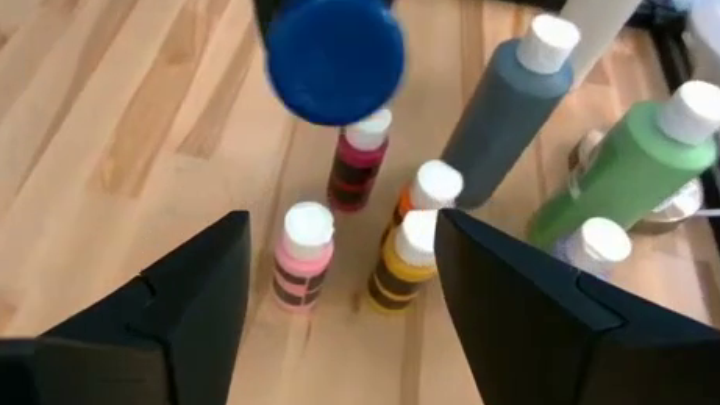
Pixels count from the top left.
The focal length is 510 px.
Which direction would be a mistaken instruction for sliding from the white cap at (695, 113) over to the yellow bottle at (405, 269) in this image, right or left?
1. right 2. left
1. right
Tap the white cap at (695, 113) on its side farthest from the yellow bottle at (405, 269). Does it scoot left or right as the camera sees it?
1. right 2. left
2. left
